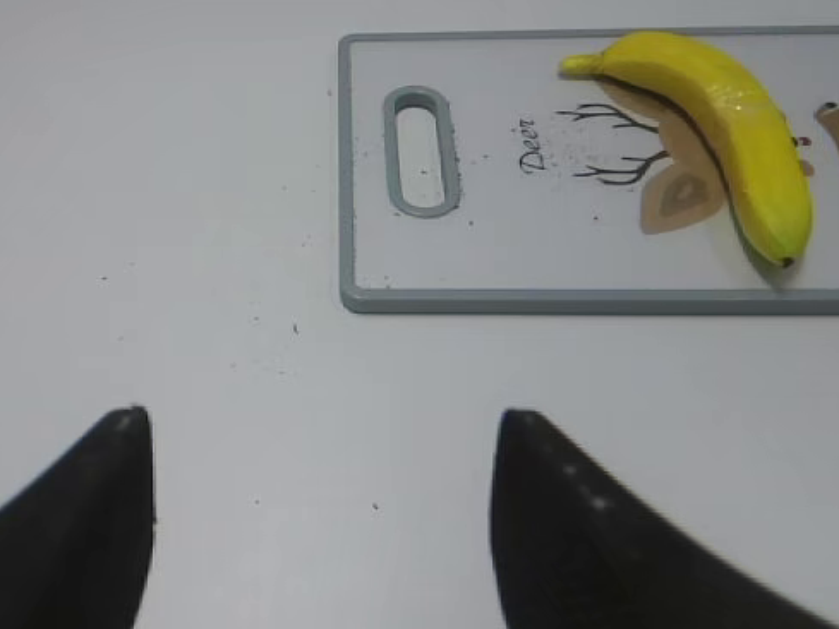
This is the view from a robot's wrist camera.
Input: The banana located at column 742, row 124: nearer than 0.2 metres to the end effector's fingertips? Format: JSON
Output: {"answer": false}
